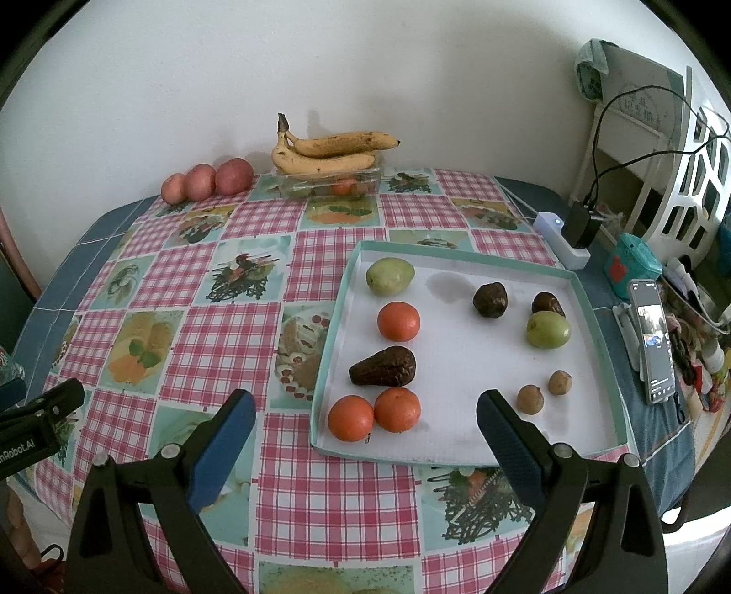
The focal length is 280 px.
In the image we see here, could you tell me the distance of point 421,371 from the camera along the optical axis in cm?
24.8

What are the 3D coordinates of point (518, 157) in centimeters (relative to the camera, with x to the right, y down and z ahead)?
(35.3, -35.8, 49.9)

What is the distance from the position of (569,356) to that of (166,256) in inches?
22.75

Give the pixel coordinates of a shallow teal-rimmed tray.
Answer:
(341,293)

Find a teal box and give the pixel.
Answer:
(633, 265)

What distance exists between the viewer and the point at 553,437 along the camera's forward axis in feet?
0.650

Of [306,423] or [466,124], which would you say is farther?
[466,124]

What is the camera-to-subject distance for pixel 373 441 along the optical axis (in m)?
0.210

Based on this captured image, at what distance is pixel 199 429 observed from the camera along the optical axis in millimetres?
74

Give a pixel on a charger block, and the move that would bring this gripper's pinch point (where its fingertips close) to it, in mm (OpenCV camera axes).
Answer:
[582, 225], offset (319, -166, 176)

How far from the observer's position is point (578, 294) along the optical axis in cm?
28.6

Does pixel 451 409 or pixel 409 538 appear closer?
pixel 409 538

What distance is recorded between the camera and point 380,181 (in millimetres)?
494

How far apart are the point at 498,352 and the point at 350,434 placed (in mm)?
168

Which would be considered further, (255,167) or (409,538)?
(255,167)

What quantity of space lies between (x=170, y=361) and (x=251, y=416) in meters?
0.228

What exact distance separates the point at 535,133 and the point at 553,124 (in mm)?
60

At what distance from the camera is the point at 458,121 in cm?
45.5

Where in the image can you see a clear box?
(329, 185)

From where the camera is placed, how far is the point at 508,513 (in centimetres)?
16.3

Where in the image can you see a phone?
(654,341)

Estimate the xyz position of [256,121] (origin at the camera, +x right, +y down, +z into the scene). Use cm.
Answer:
(-22.6, -40.2, 45.4)
